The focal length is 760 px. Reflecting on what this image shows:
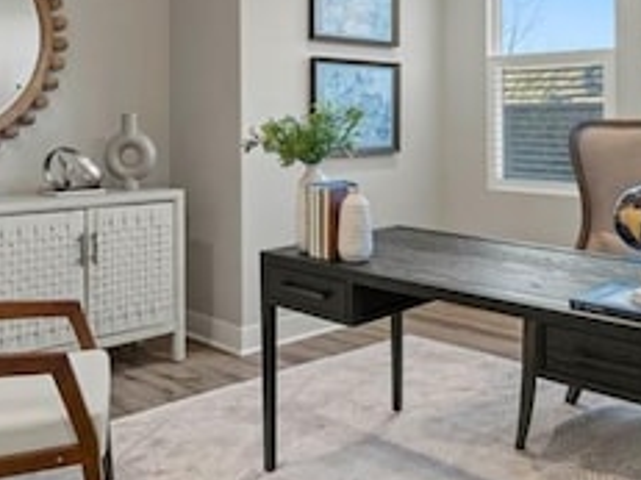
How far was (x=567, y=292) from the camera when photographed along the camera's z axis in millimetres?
2053

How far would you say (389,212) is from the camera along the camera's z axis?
15.9ft

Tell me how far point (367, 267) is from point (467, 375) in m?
1.43

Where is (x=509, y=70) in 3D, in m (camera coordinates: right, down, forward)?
(1.21, -1.09, 4.69)

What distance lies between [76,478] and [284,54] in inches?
91.8

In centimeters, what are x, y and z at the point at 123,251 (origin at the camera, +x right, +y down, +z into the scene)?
(-93, 3, 377)

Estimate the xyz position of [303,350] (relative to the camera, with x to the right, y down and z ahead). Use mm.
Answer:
(-72, 551, 4117)

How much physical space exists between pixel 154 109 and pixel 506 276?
2.75 meters

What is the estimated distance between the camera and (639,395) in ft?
5.69

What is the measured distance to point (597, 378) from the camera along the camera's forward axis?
5.95 ft

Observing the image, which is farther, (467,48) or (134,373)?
(467,48)

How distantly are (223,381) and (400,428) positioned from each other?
0.98m

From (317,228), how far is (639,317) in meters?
1.10

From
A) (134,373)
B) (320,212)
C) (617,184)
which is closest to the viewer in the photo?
(320,212)

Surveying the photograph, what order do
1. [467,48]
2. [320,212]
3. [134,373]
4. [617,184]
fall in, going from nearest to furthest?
[320,212]
[617,184]
[134,373]
[467,48]

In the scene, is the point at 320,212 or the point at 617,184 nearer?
the point at 320,212

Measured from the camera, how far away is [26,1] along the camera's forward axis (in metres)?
3.80

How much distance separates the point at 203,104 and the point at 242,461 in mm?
2064

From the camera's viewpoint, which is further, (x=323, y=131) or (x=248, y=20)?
(x=248, y=20)

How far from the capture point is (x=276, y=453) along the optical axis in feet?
9.32

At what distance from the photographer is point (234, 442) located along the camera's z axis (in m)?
3.01

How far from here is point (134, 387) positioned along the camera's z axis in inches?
144

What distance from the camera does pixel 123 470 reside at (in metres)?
2.81
